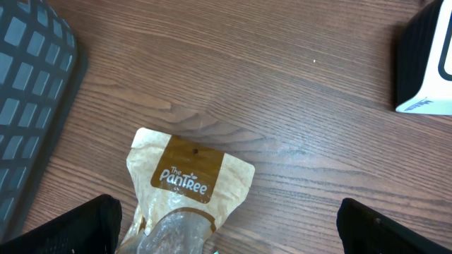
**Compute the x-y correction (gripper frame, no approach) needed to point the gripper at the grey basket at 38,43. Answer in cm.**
18.5 centimetres left and 4.8 centimetres up

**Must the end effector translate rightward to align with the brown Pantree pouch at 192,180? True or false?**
false

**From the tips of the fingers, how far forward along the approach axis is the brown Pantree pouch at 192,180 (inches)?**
5.1 inches

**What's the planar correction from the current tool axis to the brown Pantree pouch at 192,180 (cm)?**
3.7 centimetres left and 9.1 centimetres down

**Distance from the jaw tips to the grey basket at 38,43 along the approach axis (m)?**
0.166 metres

